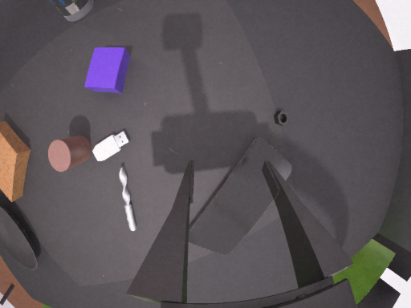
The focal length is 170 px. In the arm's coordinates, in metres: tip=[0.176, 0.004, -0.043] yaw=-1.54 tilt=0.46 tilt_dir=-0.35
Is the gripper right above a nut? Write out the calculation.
Nut: pixel (284, 118)
Going straight down, the gripper lands at: (221, 159)
Offset right in the image ≈ 0.080 m
Offset up in the image ≈ 0.050 m
Image right, in the arm's axes = (cos(yaw), sin(yaw)) = (cos(-1.54), sin(-1.54)) = (0.031, -1.000)
Image up, in the arm's axes = (-sin(yaw), cos(yaw)) = (1.000, 0.031)
Move = offset right × image right + offset up × image up = 0.080 × (0.031, -1.000) + 0.050 × (1.000, 0.031) = (0.052, -0.078) m
Target = tip + move = (0.176, 0.004) + (0.052, -0.078) = (0.228, -0.074) m
Distance to move = √(0.052² + (-0.078)²) = 0.094 m
Lined up (within 0.02 m)? 0.094 ≥ 0.02, so no
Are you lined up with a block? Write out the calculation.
Block: pixel (108, 70)
Going straight down, the gripper lands at: (221, 159)
Offset right in the image ≈ -0.113 m
Offset up in the image ≈ 0.090 m
Image right, in the arm's axes = (cos(yaw), sin(yaw)) = (cos(-1.54), sin(-1.54)) = (0.031, -1.000)
Image up, in the arm's axes = (-sin(yaw), cos(yaw)) = (1.000, 0.031)
Move = offset right × image right + offset up × image up = -0.113 × (0.031, -1.000) + 0.090 × (1.000, 0.031) = (0.086, 0.116) m
Target = tip + move = (0.176, 0.004) + (0.086, 0.116) = (0.262, 0.120) m
Distance to move = √(0.086² + 0.116²) = 0.144 m
Lined up (within 0.02 m)? 0.144 ≥ 0.02, so no
